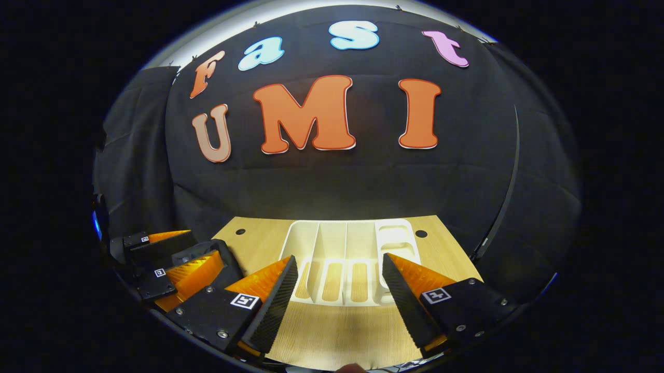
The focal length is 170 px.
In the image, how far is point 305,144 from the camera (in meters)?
0.569

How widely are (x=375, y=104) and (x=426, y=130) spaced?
20.3 cm

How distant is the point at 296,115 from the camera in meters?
0.513

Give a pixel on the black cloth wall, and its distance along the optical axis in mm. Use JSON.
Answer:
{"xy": [337, 181], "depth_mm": 641}

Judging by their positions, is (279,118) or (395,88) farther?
(279,118)

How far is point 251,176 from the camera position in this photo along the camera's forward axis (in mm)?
680

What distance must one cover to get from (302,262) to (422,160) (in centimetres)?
59.3

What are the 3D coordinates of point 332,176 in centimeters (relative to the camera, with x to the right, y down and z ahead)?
(-0.1, -6.3, 63.1)

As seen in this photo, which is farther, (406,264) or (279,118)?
(279,118)

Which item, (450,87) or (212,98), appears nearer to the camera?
(450,87)

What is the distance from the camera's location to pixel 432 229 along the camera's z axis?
590mm

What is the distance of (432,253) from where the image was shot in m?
0.462

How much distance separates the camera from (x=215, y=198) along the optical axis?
78.2 centimetres

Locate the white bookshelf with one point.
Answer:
(345, 261)

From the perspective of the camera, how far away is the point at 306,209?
0.740 meters

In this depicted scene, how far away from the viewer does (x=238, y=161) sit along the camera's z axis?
2.114 ft

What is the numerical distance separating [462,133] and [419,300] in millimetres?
677

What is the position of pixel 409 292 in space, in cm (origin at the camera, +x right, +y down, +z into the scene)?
(4.8, 7.3, 8.0)

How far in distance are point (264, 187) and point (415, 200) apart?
0.656m
